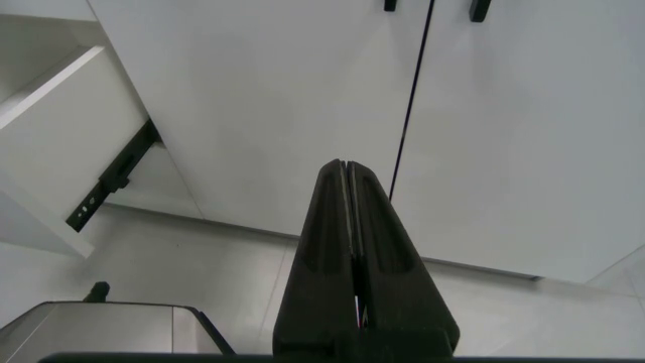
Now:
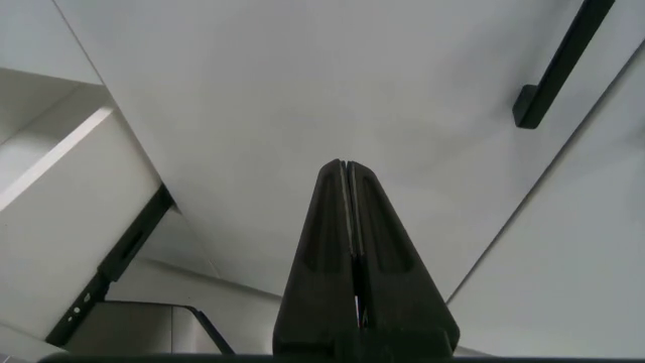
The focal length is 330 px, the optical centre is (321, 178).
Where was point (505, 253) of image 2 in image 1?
[420, 144]
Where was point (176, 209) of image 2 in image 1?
[162, 144]
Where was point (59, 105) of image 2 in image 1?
[51, 68]
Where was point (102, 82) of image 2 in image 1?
[96, 18]
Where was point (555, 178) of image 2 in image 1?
[435, 65]
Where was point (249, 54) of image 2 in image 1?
out of view
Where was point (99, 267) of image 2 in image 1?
[99, 178]
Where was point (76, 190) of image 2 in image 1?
[78, 108]
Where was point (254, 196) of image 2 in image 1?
[224, 118]
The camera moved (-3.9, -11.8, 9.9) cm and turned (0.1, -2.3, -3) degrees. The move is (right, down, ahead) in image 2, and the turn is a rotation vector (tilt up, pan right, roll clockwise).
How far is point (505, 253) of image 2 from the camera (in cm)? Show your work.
In image 1: (420, 144)
Lens distortion: small
Without the rotation = (420, 144) rotated by (-0.1, 2.3, 3) degrees = (436, 150)
Parallax in y = 150 − 253 = -103 px
Pixels from centre = 150 − 178 = -28 px
Depth = (focal length × move down − pixels from centre × move ahead) ÷ parallax = (330 × (-11.8) − (-28) × 9.9) ÷ (-103) = (-3894 − (-277.2)) ÷ (-103) = -3616.8 ÷ (-103) = 35.1 cm
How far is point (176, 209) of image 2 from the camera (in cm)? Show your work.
In image 1: (162, 144)
Lens distortion: small
Without the rotation = (162, 144) rotated by (-0.1, 2.3, 3) degrees = (180, 137)
Parallax in y = 137 − 209 = -72 px
Pixels from centre = 137 − 178 = -41 px
Depth = (focal length × move down − pixels from centre × move ahead) ÷ parallax = (330 × (-11.8) − (-41) × 9.9) ÷ (-72) = (-3894 − (-405.9)) ÷ (-72) = -3488.1 ÷ (-72) = 48.4 cm
